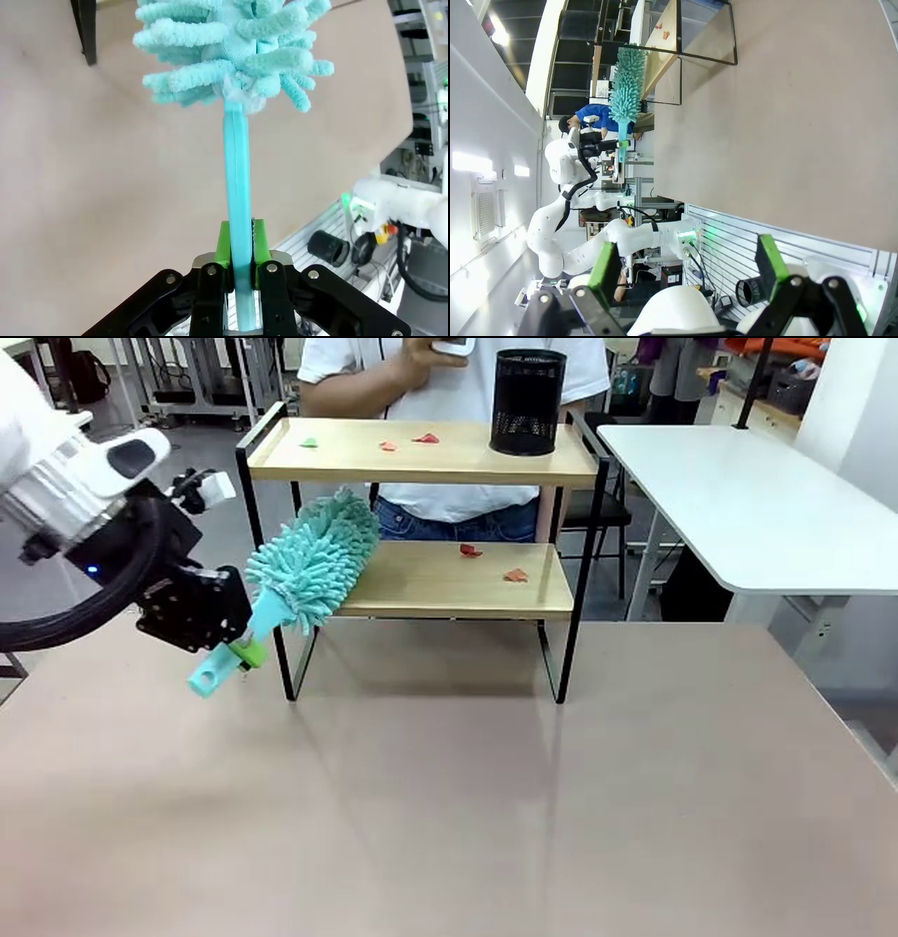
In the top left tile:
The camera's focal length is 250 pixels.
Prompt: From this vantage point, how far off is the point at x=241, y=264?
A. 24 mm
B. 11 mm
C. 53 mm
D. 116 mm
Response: D. 116 mm

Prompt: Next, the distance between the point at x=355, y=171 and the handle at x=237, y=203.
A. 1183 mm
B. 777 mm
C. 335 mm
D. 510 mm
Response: D. 510 mm

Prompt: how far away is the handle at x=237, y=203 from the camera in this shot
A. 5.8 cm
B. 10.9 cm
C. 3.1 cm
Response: B. 10.9 cm

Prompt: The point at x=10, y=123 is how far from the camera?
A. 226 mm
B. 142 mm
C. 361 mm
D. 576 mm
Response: A. 226 mm

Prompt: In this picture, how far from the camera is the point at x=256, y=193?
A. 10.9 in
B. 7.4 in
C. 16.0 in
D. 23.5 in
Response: C. 16.0 in

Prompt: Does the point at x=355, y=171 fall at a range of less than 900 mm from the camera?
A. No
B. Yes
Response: B. Yes

